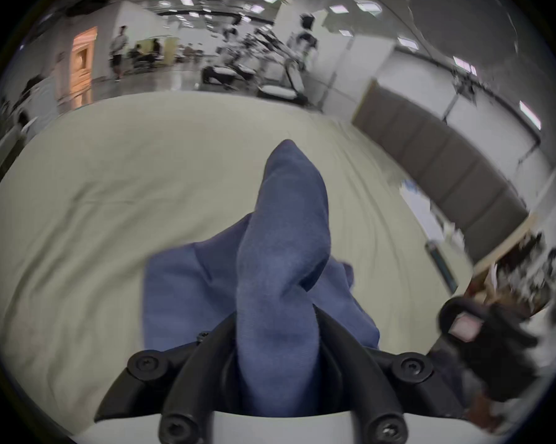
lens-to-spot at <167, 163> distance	27.1 centimetres
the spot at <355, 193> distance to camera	38.1 centimetres
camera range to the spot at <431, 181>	57.1 centimetres
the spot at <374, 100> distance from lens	78.3 centimetres
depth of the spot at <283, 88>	197.3 centimetres
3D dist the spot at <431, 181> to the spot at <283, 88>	226.4 centimetres
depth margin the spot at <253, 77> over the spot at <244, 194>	333.8 centimetres
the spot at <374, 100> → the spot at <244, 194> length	106.1 centimetres
